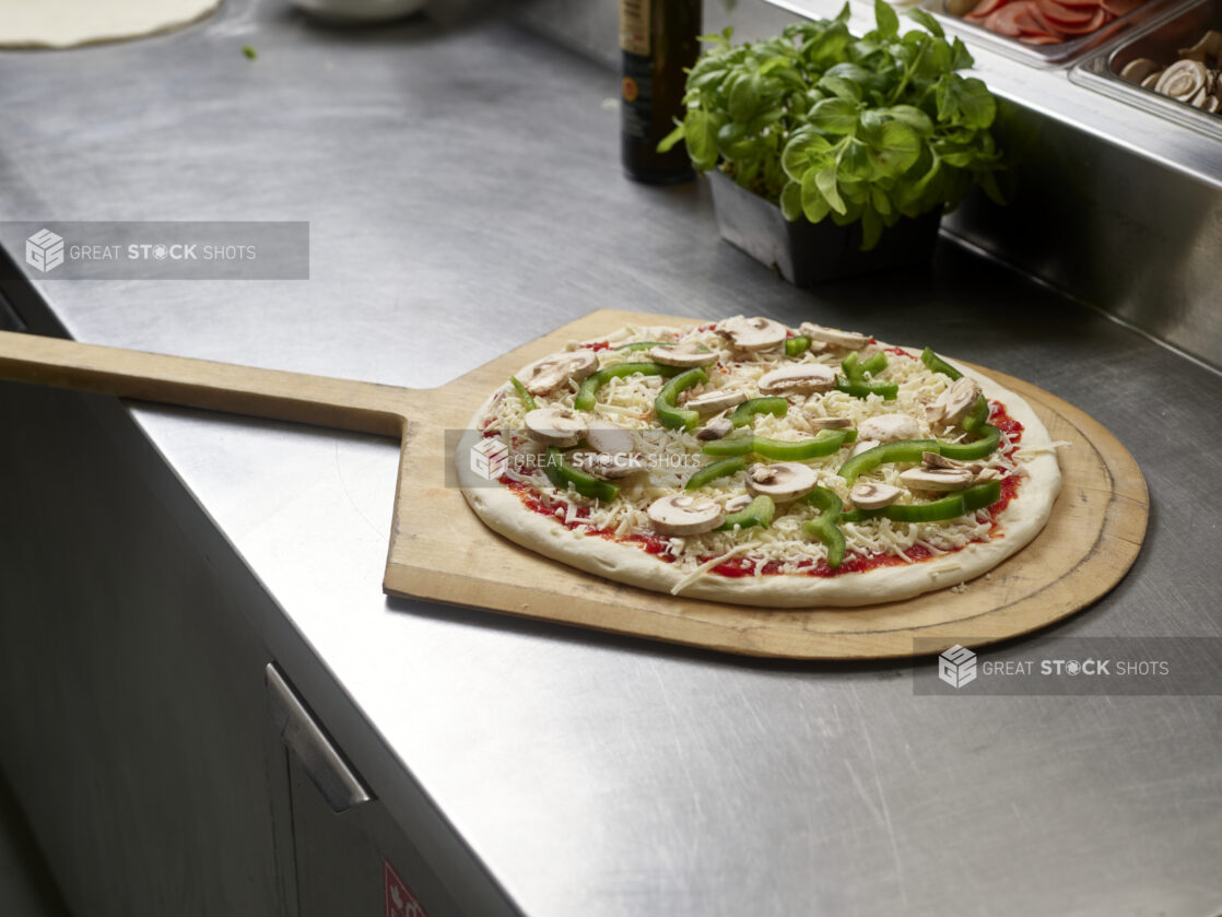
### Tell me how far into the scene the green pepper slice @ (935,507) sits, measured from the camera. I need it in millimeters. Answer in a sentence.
The estimated depth of the green pepper slice @ (935,507) from the camera is 996 mm.

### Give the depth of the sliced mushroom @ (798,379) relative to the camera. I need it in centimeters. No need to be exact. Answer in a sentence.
Seen from the camera, the sliced mushroom @ (798,379) lies at a depth of 111 cm.

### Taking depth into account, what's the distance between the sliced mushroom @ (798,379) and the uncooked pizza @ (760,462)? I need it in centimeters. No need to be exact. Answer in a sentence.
distance from the sliced mushroom @ (798,379) to the uncooked pizza @ (760,462) is roughly 8 cm

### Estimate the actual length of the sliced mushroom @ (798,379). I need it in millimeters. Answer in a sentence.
Based on the photo, the length of the sliced mushroom @ (798,379) is estimated at 45 mm.

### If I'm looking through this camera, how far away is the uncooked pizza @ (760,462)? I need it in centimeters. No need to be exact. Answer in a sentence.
Seen from the camera, the uncooked pizza @ (760,462) lies at a depth of 106 cm.

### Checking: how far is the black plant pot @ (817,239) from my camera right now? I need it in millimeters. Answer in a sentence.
Measured from the camera, the black plant pot @ (817,239) is 1274 mm away.

